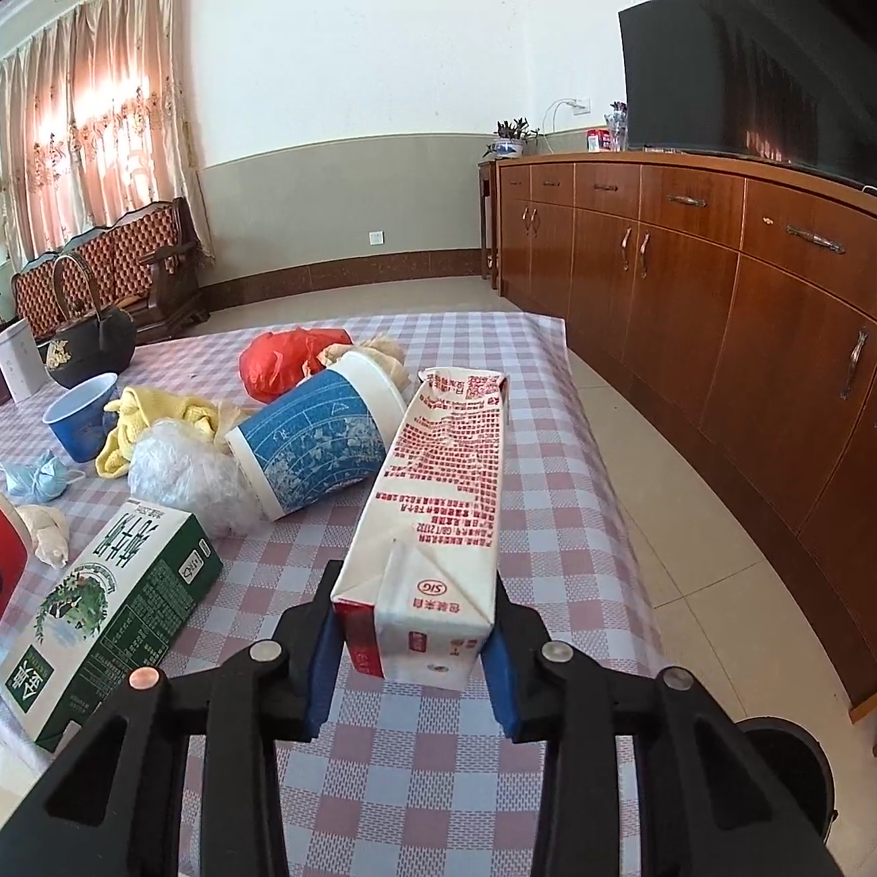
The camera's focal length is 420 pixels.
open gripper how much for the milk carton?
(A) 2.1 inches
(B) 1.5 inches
(B) 1.5 inches

